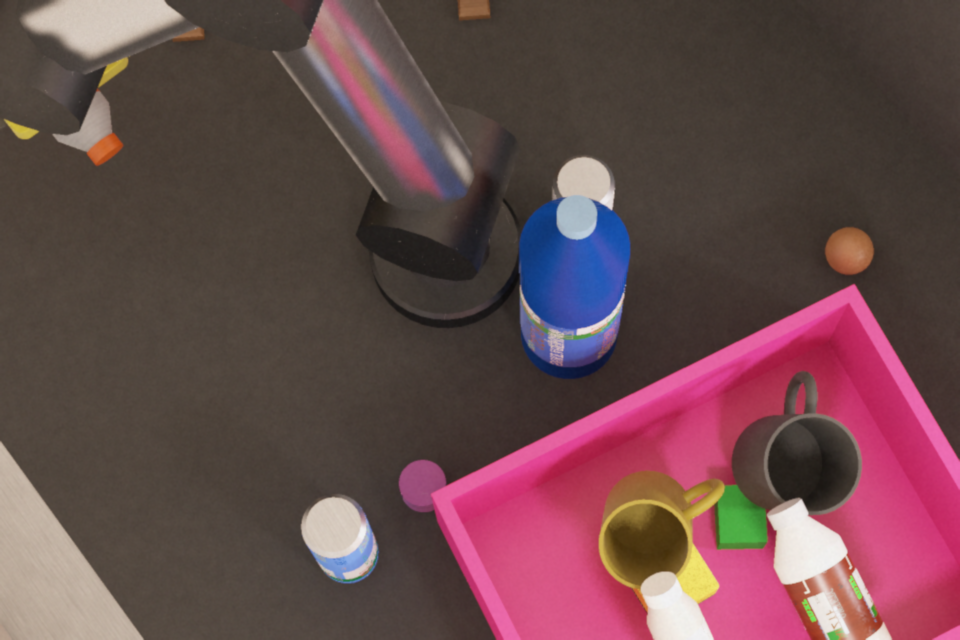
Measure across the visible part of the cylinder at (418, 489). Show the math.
Actual size ≈ 4.4 cm
Edges: (410, 506), (432, 462)
Apparent size = √((432 - 410)² + (506 - 462)²) = 49 px
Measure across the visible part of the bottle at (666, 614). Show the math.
Actual size ≈ 4.2 cm
Edges: (647, 623), (694, 602)
Apparent size = √((694 - 647)² + (623 - 602)²) = 51 px
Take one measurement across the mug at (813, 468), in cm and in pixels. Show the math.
Actual size ≈ 10.1 cm
Edges: (760, 419), (847, 500)
Apparent size = √((847 - 760)² + (500 - 419)²) = 119 px
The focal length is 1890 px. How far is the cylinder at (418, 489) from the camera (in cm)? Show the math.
Depth = focal length × actual size / apparent size = 1890 × 4.4 / 49 = 169.7 cm
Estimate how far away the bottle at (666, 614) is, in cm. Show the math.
Depth = focal length × actual size / apparent size = 1890 × 4.2 / 51 = 155.6 cm
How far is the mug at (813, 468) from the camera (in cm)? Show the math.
Depth = focal length × actual size / apparent size = 1890 × 10.1 / 119 = 160.4 cm
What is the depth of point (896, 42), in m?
1.690
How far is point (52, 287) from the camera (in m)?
1.745
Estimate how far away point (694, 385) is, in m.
1.603
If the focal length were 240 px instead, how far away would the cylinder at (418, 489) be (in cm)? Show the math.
Depth = focal length × actual size / apparent size = 240 × 4.4 / 49 = 21.6 cm
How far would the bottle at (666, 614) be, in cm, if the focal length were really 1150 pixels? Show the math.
Depth = focal length × actual size / apparent size = 1150 × 4.2 / 51 = 94.7 cm
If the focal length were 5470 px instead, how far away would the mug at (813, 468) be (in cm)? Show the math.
Depth = focal length × actual size / apparent size = 5470 × 10.1 / 119 = 464.3 cm
